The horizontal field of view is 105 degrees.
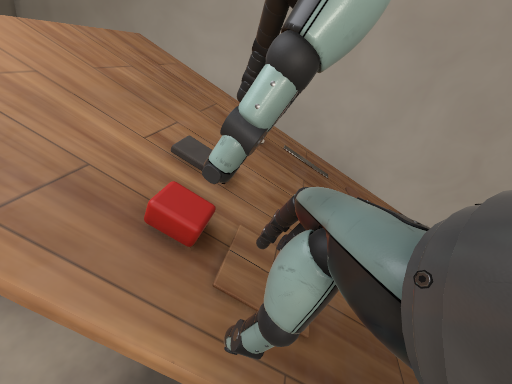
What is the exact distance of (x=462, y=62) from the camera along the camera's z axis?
3.812 feet

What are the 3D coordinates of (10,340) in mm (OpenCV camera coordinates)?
(-770, 466, 622)

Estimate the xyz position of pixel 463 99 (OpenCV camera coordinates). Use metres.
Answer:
(1.311, -0.584, 1.251)

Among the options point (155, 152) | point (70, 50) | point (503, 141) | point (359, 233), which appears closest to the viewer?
point (359, 233)

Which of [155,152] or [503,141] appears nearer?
[155,152]

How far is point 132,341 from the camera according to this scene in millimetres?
198

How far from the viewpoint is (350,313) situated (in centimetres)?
36.1

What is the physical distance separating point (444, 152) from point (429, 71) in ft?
1.927

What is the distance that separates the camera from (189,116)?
536 mm

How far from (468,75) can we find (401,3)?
0.588m

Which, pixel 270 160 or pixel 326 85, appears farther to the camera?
pixel 326 85

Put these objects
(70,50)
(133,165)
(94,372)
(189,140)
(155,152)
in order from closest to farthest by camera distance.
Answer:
1. (133,165)
2. (155,152)
3. (189,140)
4. (70,50)
5. (94,372)

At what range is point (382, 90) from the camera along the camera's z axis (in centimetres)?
132.7

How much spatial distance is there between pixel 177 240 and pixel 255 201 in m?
0.197

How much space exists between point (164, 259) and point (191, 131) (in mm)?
335

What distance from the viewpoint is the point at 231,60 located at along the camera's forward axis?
144.6 centimetres

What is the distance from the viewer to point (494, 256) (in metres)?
0.034

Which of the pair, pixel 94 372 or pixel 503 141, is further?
pixel 503 141

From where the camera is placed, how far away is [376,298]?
55 millimetres

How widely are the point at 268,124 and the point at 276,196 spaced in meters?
0.408

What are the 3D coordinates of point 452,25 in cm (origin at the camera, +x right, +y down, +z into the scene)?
(108.3, -91.8, 109.2)

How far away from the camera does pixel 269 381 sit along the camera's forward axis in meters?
0.231

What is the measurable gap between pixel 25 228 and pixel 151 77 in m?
0.521
